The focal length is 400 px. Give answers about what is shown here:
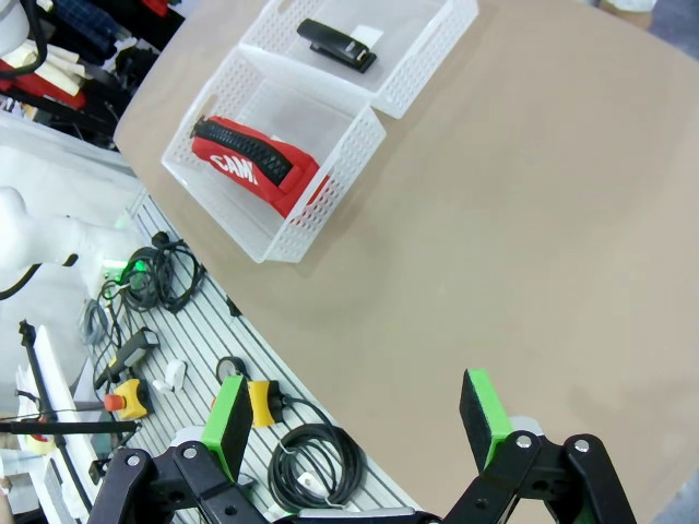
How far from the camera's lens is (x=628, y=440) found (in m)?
0.281

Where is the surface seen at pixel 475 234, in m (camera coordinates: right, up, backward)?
(0.128, 0.036, -0.388)

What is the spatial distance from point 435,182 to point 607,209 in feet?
0.611

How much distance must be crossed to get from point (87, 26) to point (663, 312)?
6.648 ft

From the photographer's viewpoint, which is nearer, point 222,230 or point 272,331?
point 272,331

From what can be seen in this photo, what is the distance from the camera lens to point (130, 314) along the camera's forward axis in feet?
2.760

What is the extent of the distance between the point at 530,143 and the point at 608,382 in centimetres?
25.3

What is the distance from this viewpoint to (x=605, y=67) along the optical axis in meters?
0.338

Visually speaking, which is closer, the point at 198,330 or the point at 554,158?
the point at 554,158

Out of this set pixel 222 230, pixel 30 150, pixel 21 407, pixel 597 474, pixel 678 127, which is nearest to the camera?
pixel 597 474

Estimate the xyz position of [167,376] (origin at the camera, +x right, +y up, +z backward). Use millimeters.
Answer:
(-363, -213, -717)

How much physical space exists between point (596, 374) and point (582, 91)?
29.7cm

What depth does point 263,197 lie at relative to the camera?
1.491ft

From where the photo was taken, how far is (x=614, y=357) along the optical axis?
0.304 metres

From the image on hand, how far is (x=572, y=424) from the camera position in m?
0.312

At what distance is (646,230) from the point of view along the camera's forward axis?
0.999 ft

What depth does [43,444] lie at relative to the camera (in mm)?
805

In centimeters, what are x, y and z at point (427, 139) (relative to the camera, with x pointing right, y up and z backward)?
(8.9, 14.9, -43.1)

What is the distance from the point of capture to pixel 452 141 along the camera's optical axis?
41.6cm

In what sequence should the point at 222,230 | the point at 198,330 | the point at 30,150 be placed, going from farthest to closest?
the point at 30,150 → the point at 198,330 → the point at 222,230

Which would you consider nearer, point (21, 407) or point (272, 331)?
point (272, 331)

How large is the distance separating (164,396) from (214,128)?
1.954 feet

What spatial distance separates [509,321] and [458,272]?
72mm
